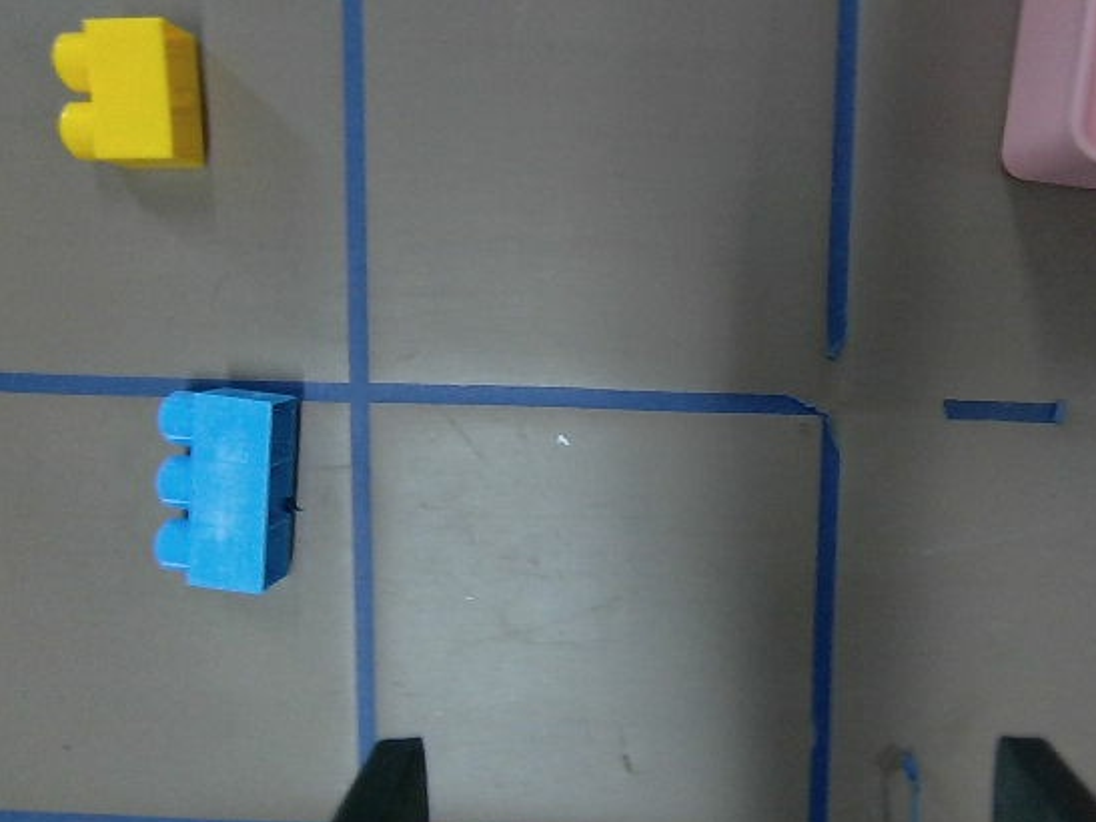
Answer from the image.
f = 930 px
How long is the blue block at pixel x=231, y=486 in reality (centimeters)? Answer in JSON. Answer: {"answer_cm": 9.8}
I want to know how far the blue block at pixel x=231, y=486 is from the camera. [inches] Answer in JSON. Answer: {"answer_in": 17.6}
